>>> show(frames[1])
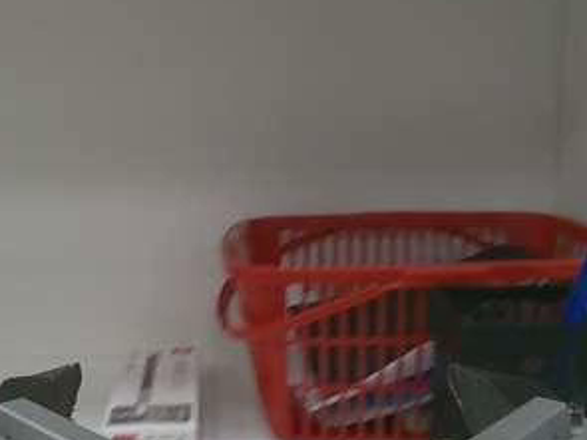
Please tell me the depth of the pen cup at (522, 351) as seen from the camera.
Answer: About 14.1 inches.
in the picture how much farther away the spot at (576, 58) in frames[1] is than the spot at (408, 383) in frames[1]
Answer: About 4.6 inches.
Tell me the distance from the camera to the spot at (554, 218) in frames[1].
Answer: About 23.5 inches.
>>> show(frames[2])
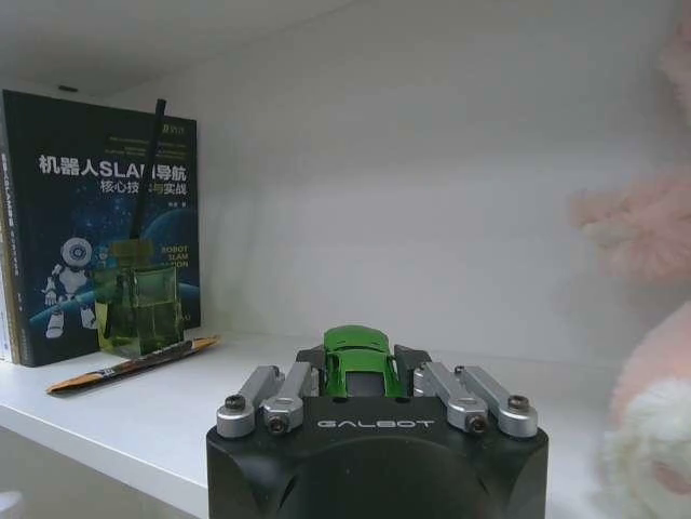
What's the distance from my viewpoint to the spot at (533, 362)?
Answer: About 13.1 inches.
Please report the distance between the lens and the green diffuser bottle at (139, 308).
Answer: About 15.6 inches.
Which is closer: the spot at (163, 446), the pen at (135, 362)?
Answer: The spot at (163, 446).
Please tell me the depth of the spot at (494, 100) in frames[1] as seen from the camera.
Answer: About 24.1 inches.
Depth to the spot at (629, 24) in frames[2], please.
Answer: About 11.2 inches.
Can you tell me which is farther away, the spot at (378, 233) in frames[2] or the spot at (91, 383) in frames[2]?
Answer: The spot at (378, 233) in frames[2].
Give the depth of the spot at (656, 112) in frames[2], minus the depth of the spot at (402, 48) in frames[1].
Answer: -12.6 inches.
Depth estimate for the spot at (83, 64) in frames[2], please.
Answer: About 19.4 inches.
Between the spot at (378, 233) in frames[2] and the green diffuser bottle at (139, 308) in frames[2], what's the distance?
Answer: About 9.3 inches.
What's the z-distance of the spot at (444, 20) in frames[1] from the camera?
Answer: About 23.6 inches.
